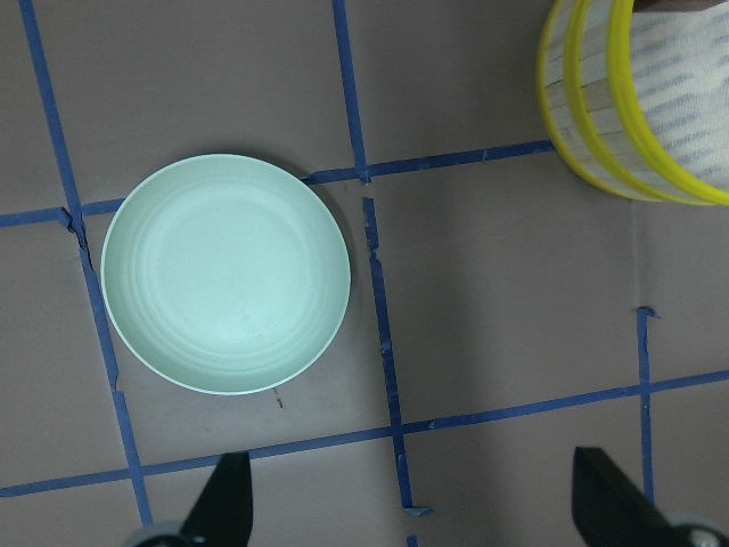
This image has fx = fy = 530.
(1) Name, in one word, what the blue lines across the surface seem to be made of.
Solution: Tape
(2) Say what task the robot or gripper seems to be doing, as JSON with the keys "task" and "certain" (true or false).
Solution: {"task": "approaching objects on a taped grid, perhaps to pick one up or move it", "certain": false}
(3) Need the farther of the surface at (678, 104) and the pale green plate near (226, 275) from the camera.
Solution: The pale green plate near (226, 275).
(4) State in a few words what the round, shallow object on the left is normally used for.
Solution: Serving or holding food
